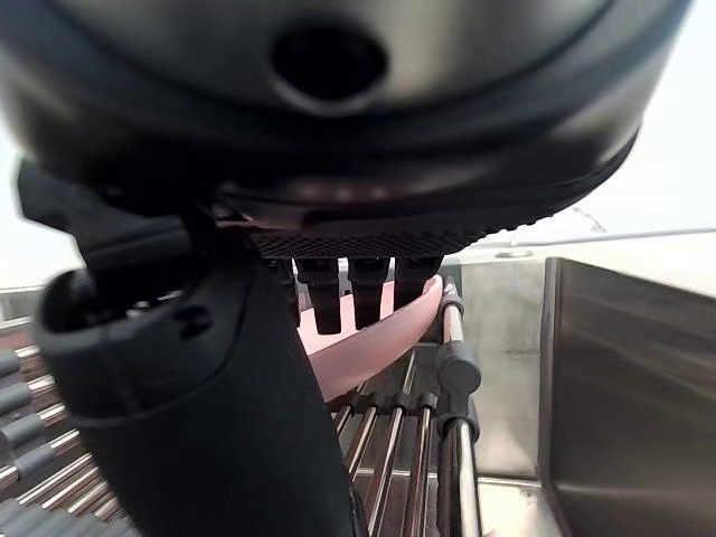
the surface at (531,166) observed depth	5.8 centimeters.
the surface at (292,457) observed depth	6.2 centimeters.
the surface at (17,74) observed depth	4.2 centimeters.
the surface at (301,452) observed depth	6.3 centimeters.
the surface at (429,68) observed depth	4.6 centimeters.
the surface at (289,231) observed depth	6.9 centimeters.
